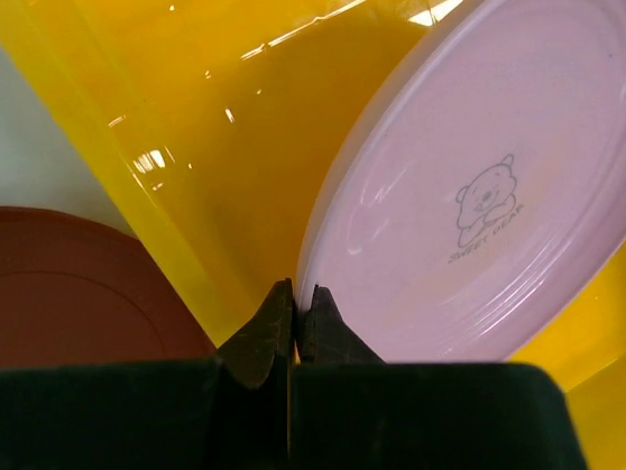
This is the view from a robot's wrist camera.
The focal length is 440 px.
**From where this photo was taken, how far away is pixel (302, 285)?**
The z-distance from the camera to pixel (302, 285) is 12.3 centimeters.

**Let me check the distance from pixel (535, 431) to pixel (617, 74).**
The real-world distance between pixel (535, 431) and pixel (617, 74) is approximately 18.2 centimeters.

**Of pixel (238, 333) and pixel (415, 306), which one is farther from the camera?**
Of pixel (415, 306) and pixel (238, 333), the more remote from the camera is pixel (415, 306).

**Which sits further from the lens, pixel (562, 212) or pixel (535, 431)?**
Of the pair pixel (535, 431) and pixel (562, 212), the one farther out is pixel (562, 212).

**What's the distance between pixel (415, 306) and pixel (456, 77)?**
The distance of pixel (415, 306) from pixel (456, 77) is about 9.9 centimeters.

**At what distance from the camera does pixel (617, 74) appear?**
The estimated depth of pixel (617, 74) from the camera is 16.3 centimeters.

